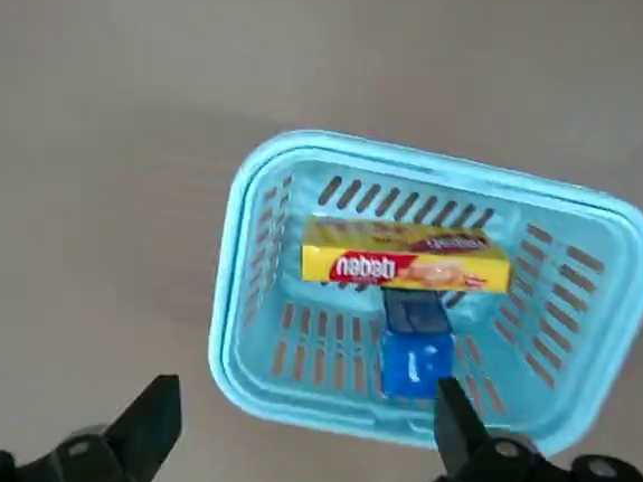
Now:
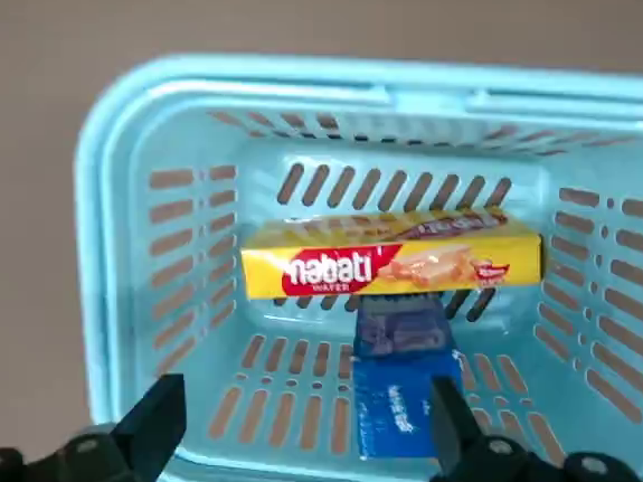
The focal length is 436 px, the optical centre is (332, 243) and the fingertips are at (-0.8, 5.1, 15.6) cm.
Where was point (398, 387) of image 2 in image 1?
[413, 354]
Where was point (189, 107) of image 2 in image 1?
[303, 160]
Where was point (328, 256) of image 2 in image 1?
[364, 257]
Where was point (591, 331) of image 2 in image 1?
[531, 327]
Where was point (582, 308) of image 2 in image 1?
[528, 311]
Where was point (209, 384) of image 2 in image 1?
[265, 337]
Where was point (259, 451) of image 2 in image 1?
[308, 387]
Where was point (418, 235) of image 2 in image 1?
[427, 248]
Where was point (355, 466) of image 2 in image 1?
[372, 402]
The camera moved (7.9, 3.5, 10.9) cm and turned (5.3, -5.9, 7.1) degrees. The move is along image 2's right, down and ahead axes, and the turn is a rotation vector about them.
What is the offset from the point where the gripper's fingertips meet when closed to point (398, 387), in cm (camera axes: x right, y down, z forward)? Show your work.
Same point in image 1: (413, 354)
Lens distortion: small
Without the rotation = (413, 354) rotated by (-5.3, 5.9, -7.1) degrees = (480, 387)
Disparity in x = 480 - 398 = 82 px
Pixels from centre = 480 - 332 = 148 px
Depth = (focal length * move right - pixels from centre * move ahead) / disparity = (436 * 7.9 - 148 * 10.9) / 82 = (3444.4 - 1613.2) / 82 = 1831.2 / 82 = 22.3 cm
Right of the camera = (x - centre x) * depth / focal length = (398 - 332) * 22.3 / 436 = 3.4 cm
Down from the camera = (y - centre y) * depth / focal length = (387 - 243) * 22.3 / 436 = 7.4 cm
From the fingertips = (right, down, depth) - fingertips = (3.4, 7.4, 22.3) - (-0.8, 5.1, 15.6) = (4.2, 2.3, 6.7) cm
Between the fingers? no
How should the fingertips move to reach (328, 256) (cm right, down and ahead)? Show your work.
Same point in image 1: (364, 257)
Lens distortion: small
Without the rotation = (364, 257) rotated by (-5.3, 5.9, -7.1) degrees = (414, 291)
Disparity in x = 414 - 328 = 86 px
Pixels from centre = 414 - 332 = 82 px
Depth = (focal length * move right - pixels from centre * move ahead) / disparity = (436 * 7.9 - 82 * 10.9) / 86 = (3444.4 - 893.8) / 86 = 2550.6 / 86 = 29.7 cm
Right of the camera = (x - centre x) * depth / focal length = (328 - 332) * 29.7 / 436 = -0.3 cm
Down from the camera = (y - centre y) * depth / focal length = (256 - 243) * 29.7 / 436 = 0.9 cm
From the fingertips = (right, down, depth) - fingertips = (-0.3, 0.9, 29.7) - (-0.8, 5.1, 15.6) = (0.5, -4.2, 14.1) cm
Between the fingers? no
